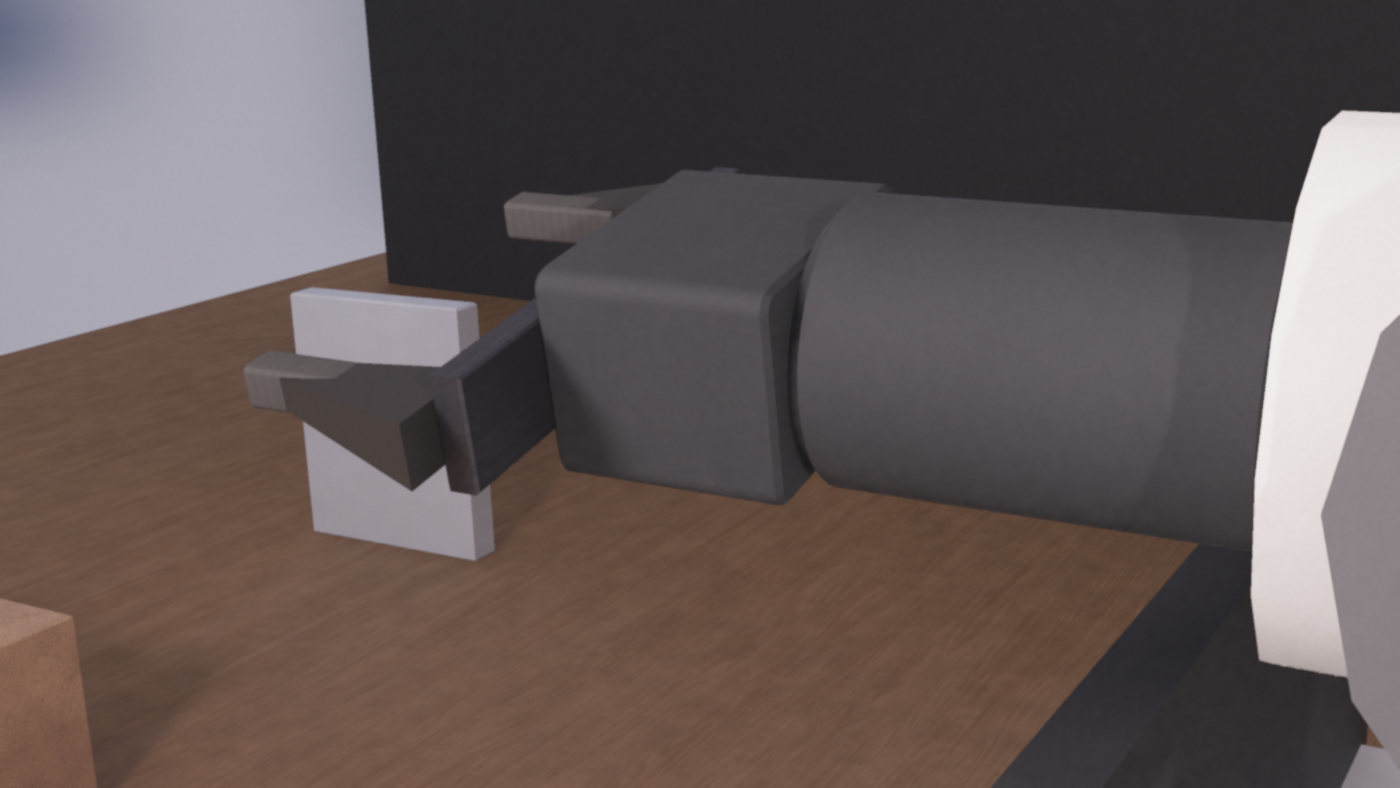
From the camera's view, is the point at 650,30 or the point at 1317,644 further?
the point at 650,30

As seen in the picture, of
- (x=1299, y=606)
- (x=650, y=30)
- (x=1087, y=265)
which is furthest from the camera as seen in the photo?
(x=650, y=30)

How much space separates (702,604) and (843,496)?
1.865 feet

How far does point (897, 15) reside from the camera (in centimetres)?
410.4

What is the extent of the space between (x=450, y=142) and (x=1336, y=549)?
4976mm

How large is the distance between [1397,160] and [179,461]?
357.1 cm

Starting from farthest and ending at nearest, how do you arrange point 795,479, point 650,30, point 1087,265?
point 650,30
point 795,479
point 1087,265

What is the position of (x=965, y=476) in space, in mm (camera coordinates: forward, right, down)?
(263, 40, 12)

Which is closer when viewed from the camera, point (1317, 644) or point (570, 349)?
point (1317, 644)

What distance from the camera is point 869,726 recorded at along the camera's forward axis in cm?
229.9

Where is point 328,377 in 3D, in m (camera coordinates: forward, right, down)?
(0.286, -0.061, -0.003)

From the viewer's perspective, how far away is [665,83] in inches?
179.26

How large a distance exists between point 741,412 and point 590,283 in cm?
3.2

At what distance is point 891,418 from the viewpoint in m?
0.262

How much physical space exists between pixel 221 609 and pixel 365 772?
2.206 ft

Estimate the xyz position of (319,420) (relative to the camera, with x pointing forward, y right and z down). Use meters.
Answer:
(0.284, -0.062, 0.004)

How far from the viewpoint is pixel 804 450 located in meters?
0.278

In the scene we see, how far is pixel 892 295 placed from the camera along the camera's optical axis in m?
0.261

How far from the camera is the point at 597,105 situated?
185.26 inches

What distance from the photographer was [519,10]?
15.716 ft

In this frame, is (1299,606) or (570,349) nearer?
(1299,606)

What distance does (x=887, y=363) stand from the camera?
26.0 centimetres

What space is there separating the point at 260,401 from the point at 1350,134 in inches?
6.96
